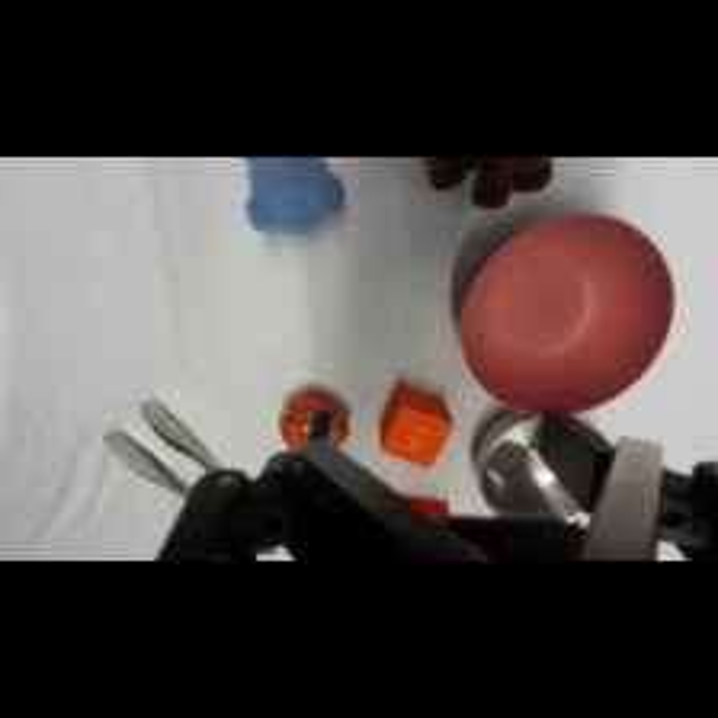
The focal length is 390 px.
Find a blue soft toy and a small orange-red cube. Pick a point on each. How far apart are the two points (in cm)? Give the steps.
Blue soft toy: pixel (290, 197), depth: about 29.6 cm
Small orange-red cube: pixel (418, 427), depth: about 38.1 cm
Difference in the image plane: about 22.0 cm
Depth difference = 38.1 - 29.6 = 8.5 cm
Straight-line distance = sqrt(difference in the image plane^2 + depth difference^2) = sqrt(22.0^2 + 8.5^2) = 23.6 cm
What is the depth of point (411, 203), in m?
0.355
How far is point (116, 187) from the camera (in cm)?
35.7
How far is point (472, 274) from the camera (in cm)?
37.5
